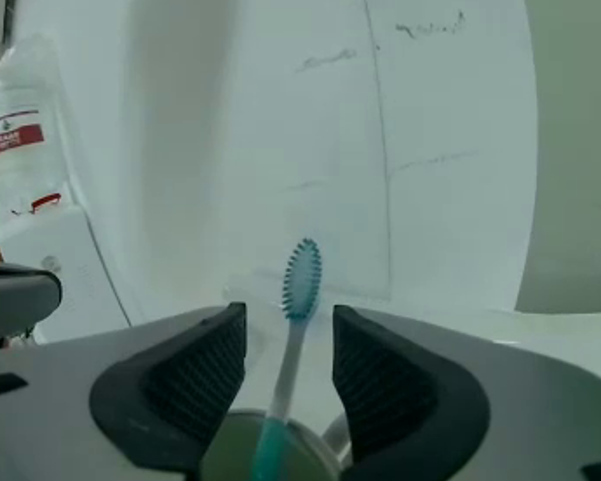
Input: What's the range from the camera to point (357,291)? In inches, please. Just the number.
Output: 9.0
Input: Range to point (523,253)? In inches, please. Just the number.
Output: 5.8
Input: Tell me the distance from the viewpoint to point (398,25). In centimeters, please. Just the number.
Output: 12.0
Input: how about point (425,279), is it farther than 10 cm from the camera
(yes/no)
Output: yes
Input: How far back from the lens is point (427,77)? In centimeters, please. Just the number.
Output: 12.8
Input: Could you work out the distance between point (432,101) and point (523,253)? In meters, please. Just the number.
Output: 0.114
